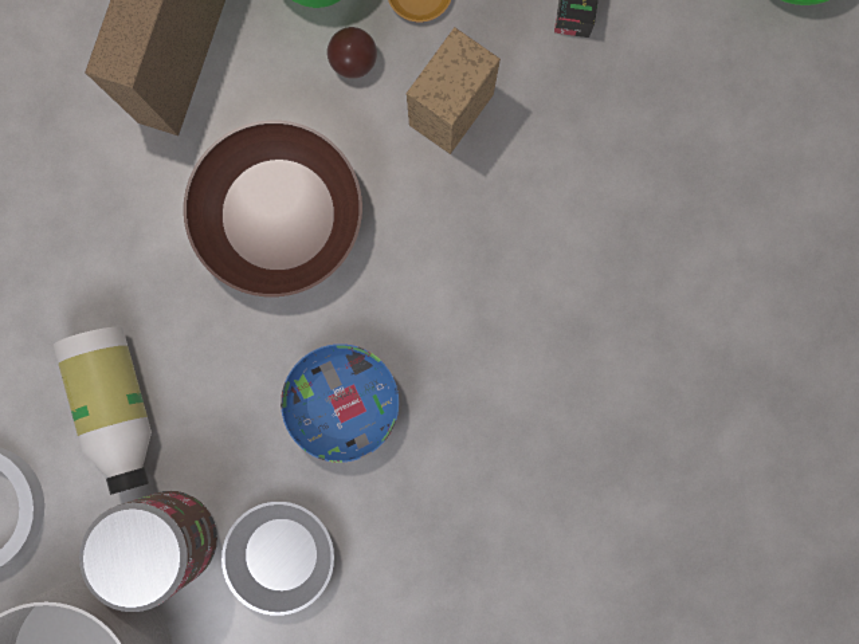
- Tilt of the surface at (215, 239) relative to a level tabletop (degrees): 43
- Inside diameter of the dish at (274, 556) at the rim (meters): 0.08
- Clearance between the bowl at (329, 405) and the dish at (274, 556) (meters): 0.04
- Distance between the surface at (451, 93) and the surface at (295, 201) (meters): 0.16
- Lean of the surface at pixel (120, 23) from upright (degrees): 90
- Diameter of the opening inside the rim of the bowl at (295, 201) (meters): 0.13
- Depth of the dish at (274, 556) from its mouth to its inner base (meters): 0.02
